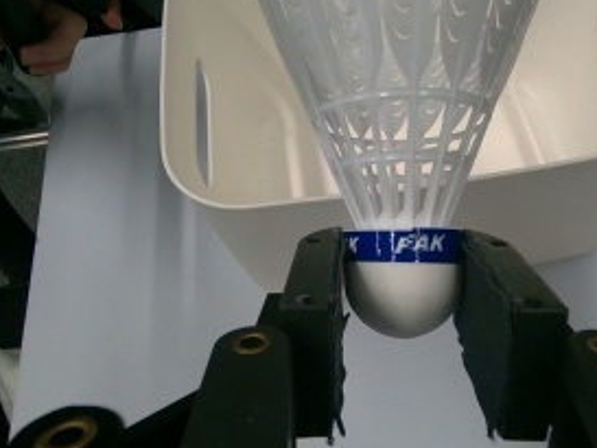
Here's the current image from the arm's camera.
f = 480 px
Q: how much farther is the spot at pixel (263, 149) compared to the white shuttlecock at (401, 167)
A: About 27.1 centimetres.
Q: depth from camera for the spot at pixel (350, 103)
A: About 8.7 centimetres.
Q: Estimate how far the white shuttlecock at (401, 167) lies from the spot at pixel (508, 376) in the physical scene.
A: About 4.2 centimetres.
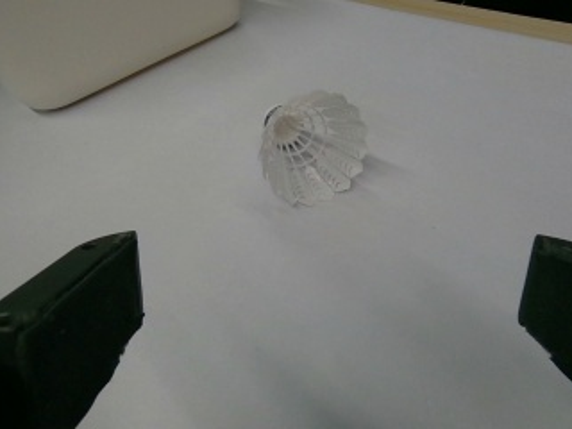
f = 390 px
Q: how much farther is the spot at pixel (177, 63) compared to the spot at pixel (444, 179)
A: About 15.9 centimetres.
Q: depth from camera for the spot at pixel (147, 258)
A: About 21.2 centimetres.
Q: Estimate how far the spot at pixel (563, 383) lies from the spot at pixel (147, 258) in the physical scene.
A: About 19.5 centimetres.
